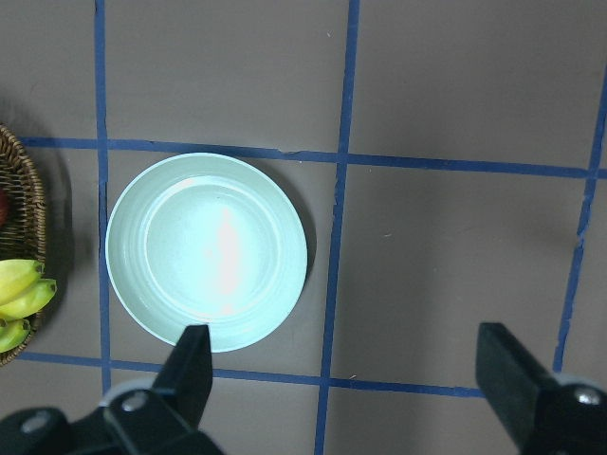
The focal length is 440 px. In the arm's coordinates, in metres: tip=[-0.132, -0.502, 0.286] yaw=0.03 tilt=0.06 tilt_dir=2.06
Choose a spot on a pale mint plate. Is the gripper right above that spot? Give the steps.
Pale mint plate: pixel (205, 241)
Going straight down, the gripper lands at: (336, 220)
Offset right in the image ≈ -0.132 m
Offset up in the image ≈ -0.018 m
Image right, in the arm's axes = (cos(yaw), sin(yaw)) = (cos(0.03), sin(0.03)) = (1.000, 0.030)
Image up, in the arm's axes = (-sin(yaw), cos(yaw)) = (-0.030, 1.000)
Move = offset right × image right + offset up × image up = -0.132 × (1.000, 0.030) + (-0.018) × (-0.030, 1.000) = (-0.131, -0.022) m
Goal = tip + move = (-0.132, -0.502) + (-0.131, -0.022) = (-0.263, -0.524) m
Length of the move = √((-0.131)² + (-0.022)²) = 0.133 m
Lined up (within 0.02 m)? 0.133 ≥ 0.02, so no
